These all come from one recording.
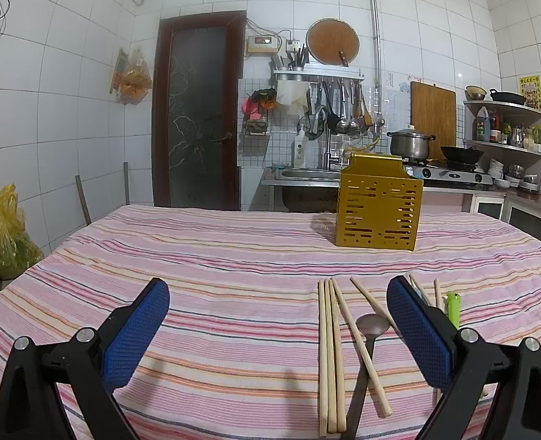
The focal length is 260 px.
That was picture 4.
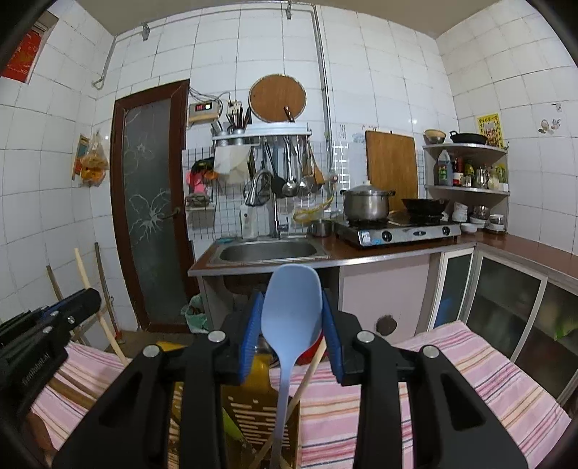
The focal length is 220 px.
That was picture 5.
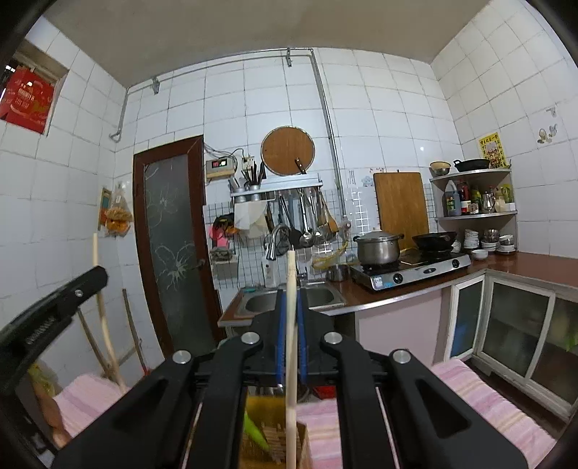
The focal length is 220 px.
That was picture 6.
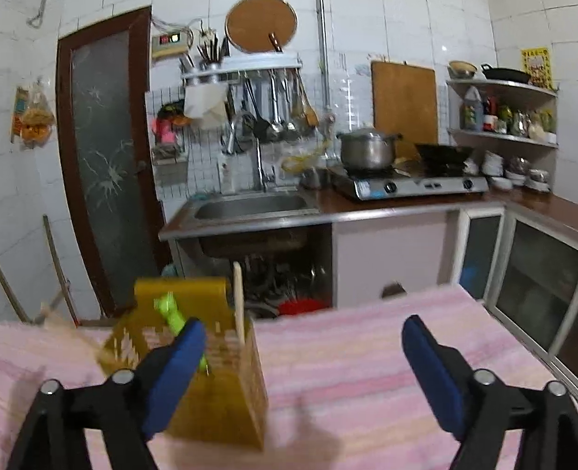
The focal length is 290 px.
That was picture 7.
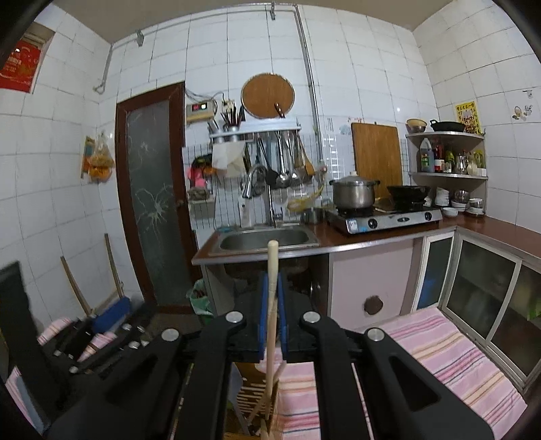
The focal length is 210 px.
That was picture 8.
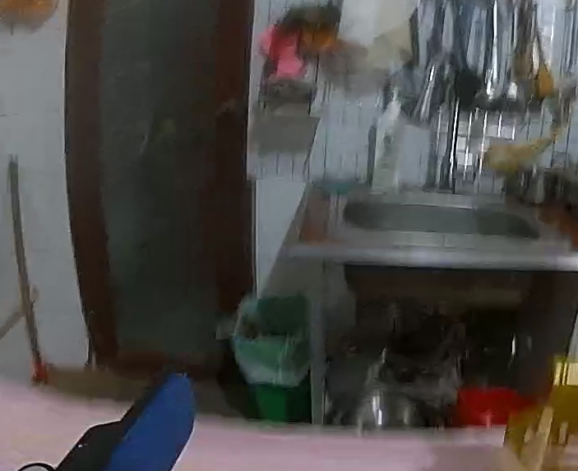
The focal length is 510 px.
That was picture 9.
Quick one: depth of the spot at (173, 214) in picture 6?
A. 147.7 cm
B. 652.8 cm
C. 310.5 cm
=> A
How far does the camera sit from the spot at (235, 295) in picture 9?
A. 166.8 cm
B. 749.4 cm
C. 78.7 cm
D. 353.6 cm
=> A
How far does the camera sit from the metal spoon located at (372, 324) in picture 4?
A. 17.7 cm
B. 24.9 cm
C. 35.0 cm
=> B
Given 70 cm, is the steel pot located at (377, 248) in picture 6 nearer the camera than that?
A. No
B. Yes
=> A
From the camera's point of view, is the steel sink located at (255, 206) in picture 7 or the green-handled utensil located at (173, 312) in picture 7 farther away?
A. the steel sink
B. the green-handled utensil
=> A
